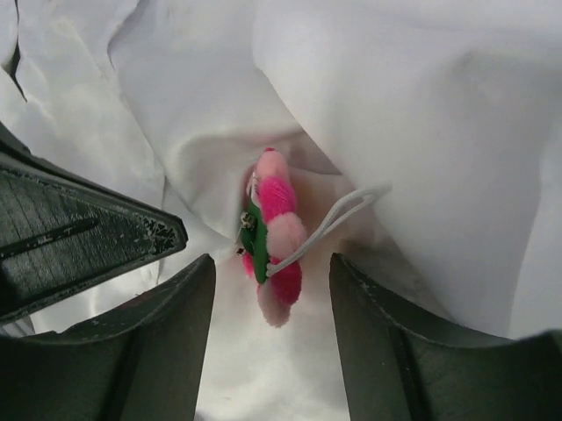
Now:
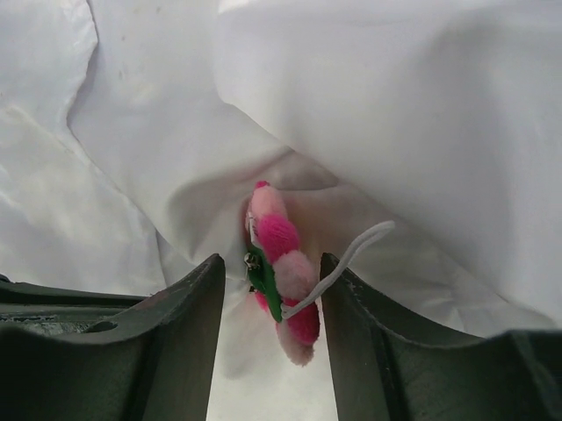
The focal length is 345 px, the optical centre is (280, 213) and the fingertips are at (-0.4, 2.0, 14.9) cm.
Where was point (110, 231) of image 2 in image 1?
[125, 163]
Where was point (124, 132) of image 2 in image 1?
[157, 71]
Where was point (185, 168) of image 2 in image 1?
[203, 121]
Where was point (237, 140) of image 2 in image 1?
[257, 107]
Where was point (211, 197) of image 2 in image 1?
[221, 155]
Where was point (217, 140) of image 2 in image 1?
[238, 102]
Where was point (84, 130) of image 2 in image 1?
[122, 60]
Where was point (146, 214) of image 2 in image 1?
[158, 156]
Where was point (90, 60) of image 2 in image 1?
out of view
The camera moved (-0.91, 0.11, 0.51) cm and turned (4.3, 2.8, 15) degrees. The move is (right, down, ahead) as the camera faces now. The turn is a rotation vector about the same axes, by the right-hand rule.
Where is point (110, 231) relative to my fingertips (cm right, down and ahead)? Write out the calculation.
In image 1: (125, 163)
Lens distortion: small
Corrected for the turn = (125, 163) rotated by (-4.3, -2.8, -15) degrees = (101, 233)
Disparity in x = 101 − 110 = -9 px, too small to triangulate
Depth by eye ≈ 24.0 cm
Right of the camera ≈ -12.0 cm
Down from the camera ≈ 1.3 cm
From the fingertips = (right, down, depth) − fingertips = (-12.0, 1.3, 24.0) − (-0.4, 2.0, 14.9) = (-11.6, -0.7, 9.1) cm
Would the fingertips close on that exact spot? no
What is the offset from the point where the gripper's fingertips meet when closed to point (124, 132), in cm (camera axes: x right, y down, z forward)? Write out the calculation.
In image 1: (157, 71)
Lens distortion: small
Corrected for the turn = (157, 71) rotated by (-4.3, -2.8, -15) degrees = (112, 136)
Disparity in x = 112 − 124 = -12 px
Pixels from centre = 112 − 280 = -168 px
Depth = (focal length × move right − pixels from centre × move ahead) / disparity = (345 × (-0.91) − (-168) × 0.51) / (-12) = (-313.95 − (-85.68)) / (-12) = -228.27 / (-12) = 19.0 cm
Right of the camera = (x − centre x) × depth / focal length = (124 − 280) × 19.0 / 345 = -8.6 cm
Down from the camera = (y − centre y) × depth / focal length = (132 − 213) × 19.0 / 345 = -4.5 cm
From the fingertips = (right, down, depth) − fingertips = (-8.6, -4.5, 19.0) − (-0.4, 2.0, 14.9) = (-8.2, -6.5, 4.1) cm
Would the fingertips close on that exact spot? no
